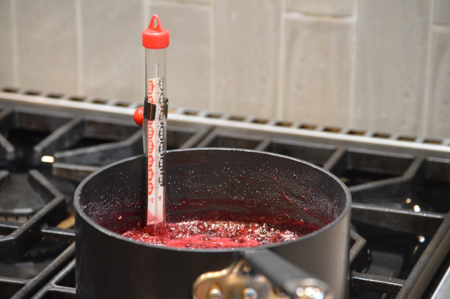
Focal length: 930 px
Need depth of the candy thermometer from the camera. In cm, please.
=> approximately 72.1 cm
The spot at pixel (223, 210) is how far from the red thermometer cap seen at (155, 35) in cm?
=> approximately 17.5 cm
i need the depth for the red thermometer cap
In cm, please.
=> approximately 69.4 cm
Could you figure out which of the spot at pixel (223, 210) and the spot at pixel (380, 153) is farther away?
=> the spot at pixel (380, 153)
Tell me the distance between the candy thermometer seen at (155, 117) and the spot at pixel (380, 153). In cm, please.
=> approximately 37.5 cm
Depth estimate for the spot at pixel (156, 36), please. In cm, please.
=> approximately 69.4 cm
